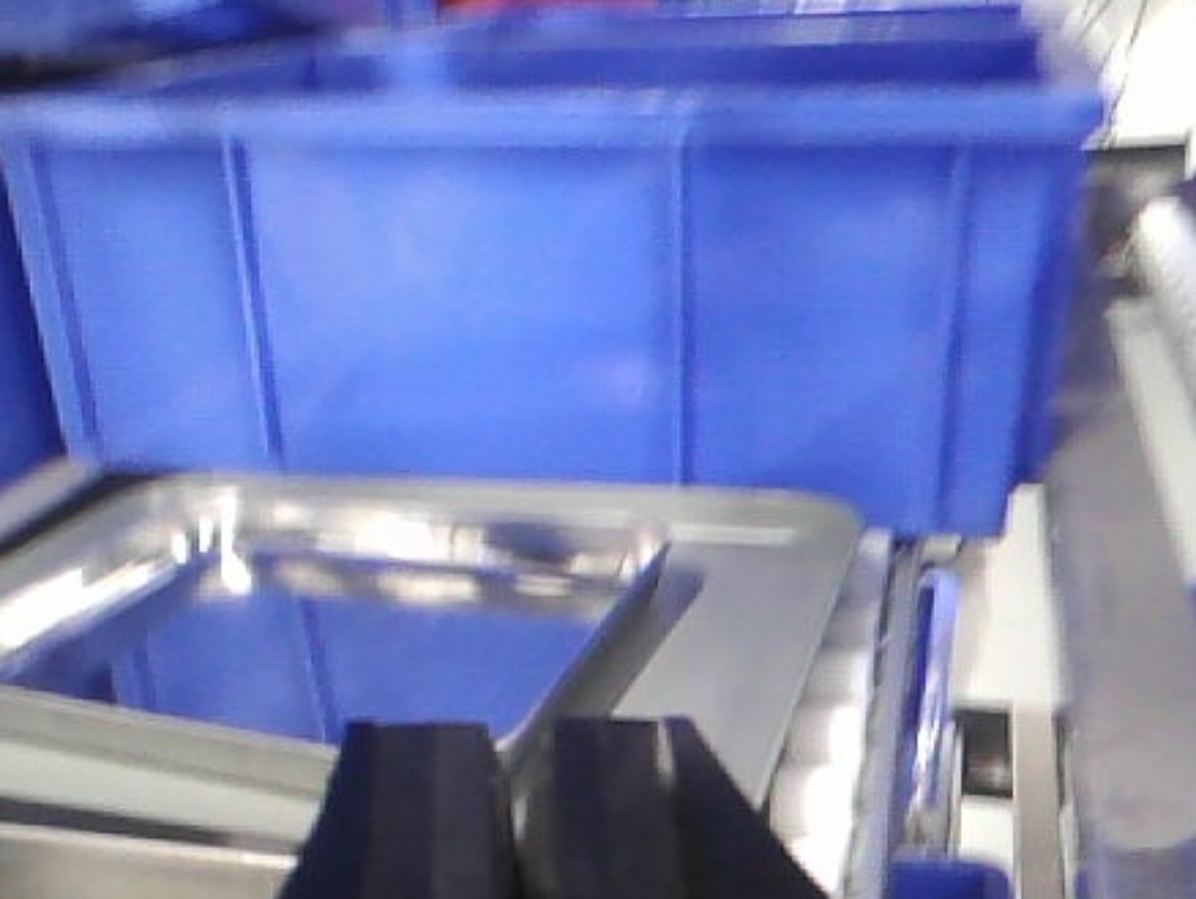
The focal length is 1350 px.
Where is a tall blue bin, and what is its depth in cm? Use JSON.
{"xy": [744, 263], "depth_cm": 51.4}
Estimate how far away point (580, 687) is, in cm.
42.2
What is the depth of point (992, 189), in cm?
48.3
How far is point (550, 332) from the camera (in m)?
0.547
